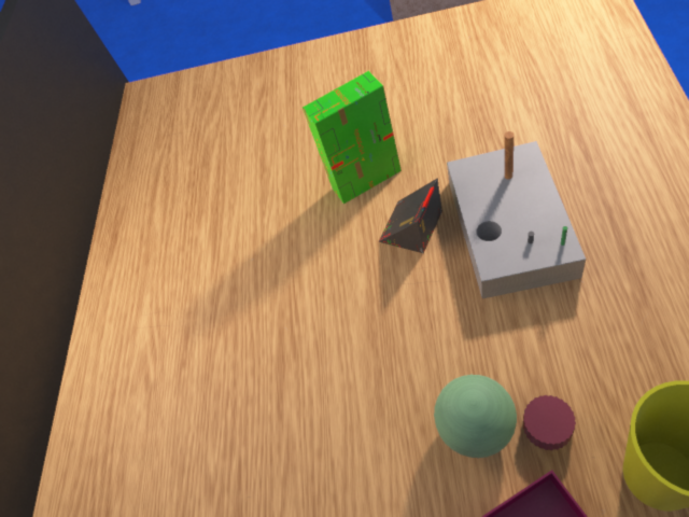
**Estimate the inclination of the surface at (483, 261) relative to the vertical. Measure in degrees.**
90

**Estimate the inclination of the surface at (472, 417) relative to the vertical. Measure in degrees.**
70

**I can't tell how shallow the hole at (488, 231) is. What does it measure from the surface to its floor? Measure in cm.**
3

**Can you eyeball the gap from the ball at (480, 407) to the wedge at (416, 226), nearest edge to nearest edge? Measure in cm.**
17

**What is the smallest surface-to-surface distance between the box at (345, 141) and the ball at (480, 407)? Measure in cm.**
28

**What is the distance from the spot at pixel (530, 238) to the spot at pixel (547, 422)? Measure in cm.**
18

